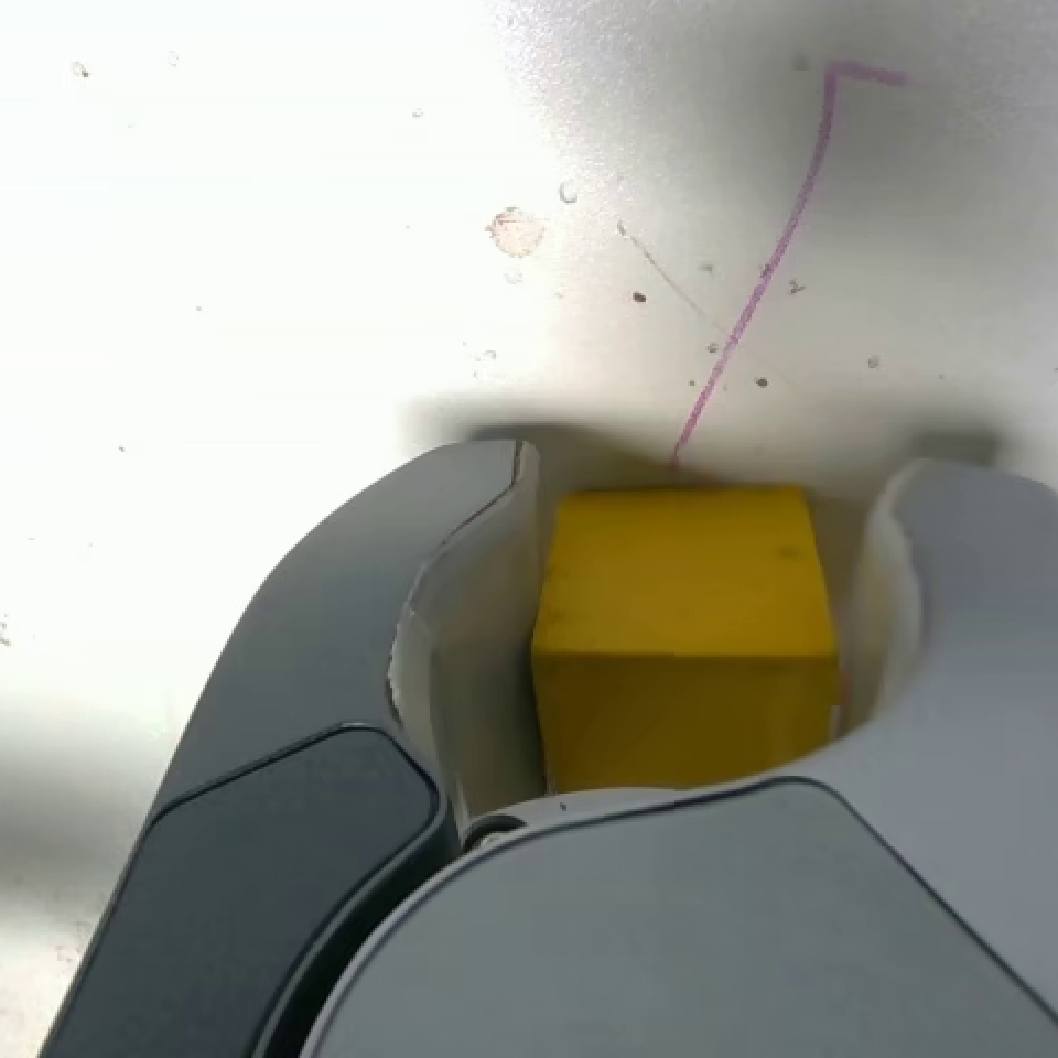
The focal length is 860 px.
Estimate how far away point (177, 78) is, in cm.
11.7
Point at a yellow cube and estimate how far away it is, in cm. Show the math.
Location: (682, 638)
Edge pixels: (533, 643), (831, 632)
Size in the image = √((831 - 533)² + (643 - 632)²) = 298 px
Actual size ≈ 3.9 cm
Distance from the camera = focal length × actual size / size in the image = 860 × 3.9 / 298 = 11.3 cm
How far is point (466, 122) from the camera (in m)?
0.115
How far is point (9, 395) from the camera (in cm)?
15.2
